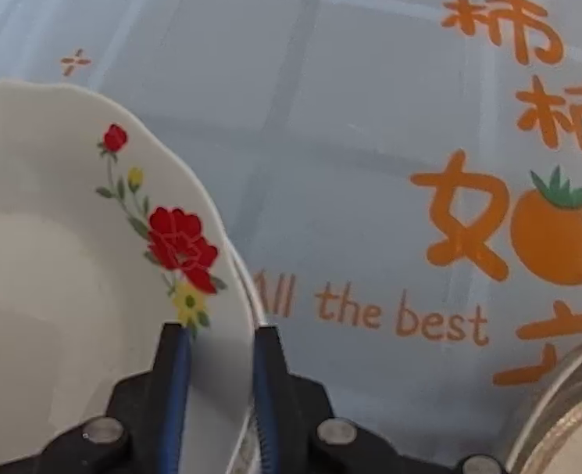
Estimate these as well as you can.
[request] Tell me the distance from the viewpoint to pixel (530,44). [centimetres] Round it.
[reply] 24 centimetres
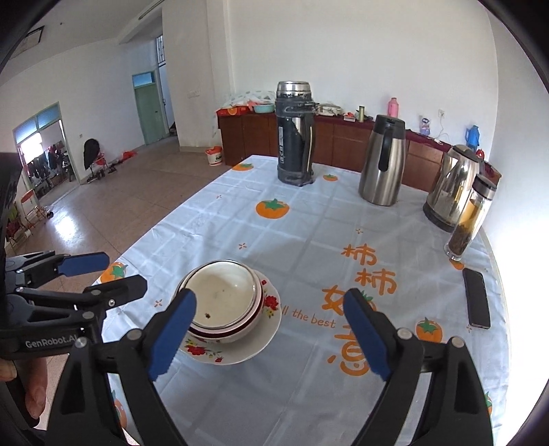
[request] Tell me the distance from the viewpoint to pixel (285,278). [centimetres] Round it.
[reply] 39 centimetres
